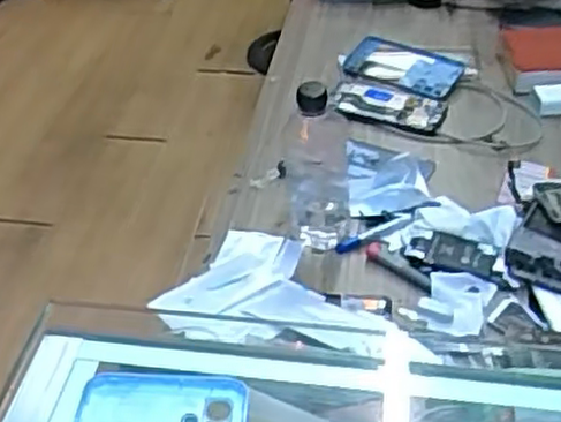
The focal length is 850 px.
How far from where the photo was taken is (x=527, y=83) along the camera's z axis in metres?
1.09

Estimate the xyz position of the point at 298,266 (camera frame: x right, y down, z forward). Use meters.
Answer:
(0.019, 0.059, 0.905)

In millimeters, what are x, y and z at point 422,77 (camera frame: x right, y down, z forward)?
(189, -178, 1137)

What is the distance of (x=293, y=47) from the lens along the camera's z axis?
4.136 ft

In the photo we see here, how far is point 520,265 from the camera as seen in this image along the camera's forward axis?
2.821 feet

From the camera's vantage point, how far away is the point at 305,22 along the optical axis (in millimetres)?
1307

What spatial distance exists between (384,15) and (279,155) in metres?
0.40

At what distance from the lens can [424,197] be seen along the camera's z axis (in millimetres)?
929

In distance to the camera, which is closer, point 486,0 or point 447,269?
point 447,269

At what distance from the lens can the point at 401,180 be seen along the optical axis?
3.069ft

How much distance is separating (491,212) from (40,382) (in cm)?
59.7

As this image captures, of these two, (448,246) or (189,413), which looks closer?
(189,413)

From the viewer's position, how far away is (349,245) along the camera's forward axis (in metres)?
0.90

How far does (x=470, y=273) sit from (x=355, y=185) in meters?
0.18

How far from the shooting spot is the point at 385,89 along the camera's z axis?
1121mm

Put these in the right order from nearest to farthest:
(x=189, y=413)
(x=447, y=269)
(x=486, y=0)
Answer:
(x=189, y=413) < (x=447, y=269) < (x=486, y=0)

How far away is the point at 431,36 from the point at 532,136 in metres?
0.32

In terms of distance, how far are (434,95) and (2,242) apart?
1.30 metres

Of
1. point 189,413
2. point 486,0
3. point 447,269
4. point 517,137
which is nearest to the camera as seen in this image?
point 189,413

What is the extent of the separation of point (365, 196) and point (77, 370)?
0.58 m

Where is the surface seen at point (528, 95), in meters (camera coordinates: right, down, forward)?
(0.317, -0.148, 1.093)

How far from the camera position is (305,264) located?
0.91 meters
